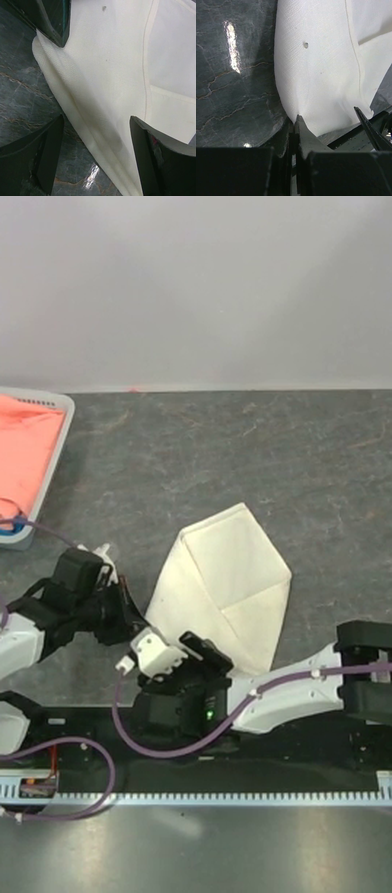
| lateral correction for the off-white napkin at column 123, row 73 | right |
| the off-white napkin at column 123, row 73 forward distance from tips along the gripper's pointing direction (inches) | 2.8 |
